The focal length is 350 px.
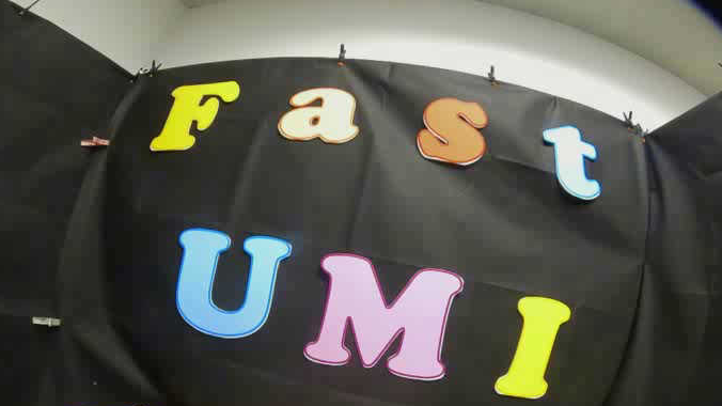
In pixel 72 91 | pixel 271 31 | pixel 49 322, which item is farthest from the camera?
pixel 271 31

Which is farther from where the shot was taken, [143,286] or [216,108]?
[216,108]

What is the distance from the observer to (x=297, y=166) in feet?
3.16

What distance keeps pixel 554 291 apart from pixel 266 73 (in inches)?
45.92

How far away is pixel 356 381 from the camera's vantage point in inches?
29.23

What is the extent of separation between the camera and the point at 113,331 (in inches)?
34.19

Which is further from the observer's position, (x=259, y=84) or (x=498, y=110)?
(x=259, y=84)

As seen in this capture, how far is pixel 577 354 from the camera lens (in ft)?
2.35

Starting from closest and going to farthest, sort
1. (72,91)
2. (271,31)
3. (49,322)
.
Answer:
1. (49,322)
2. (72,91)
3. (271,31)

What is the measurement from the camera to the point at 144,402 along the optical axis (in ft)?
2.55

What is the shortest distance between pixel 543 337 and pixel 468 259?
306 mm

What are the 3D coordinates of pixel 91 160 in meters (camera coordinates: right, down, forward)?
(-1.002, -0.265, 1.053)

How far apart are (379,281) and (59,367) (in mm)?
1145

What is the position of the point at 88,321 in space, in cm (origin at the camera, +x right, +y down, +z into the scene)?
(-92.3, 39.1, 85.4)

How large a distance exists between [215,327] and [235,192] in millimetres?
436

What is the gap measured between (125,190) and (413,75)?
3.421 ft

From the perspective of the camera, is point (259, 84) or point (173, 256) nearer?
point (173, 256)

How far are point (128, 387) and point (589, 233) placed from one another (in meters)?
1.49

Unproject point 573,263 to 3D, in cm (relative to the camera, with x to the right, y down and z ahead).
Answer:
(56.8, 14.5, 80.3)

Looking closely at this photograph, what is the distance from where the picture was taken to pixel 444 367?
0.74m

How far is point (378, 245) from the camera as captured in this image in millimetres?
862

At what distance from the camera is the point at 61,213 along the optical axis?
90.7 centimetres

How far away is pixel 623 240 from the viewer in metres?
0.81
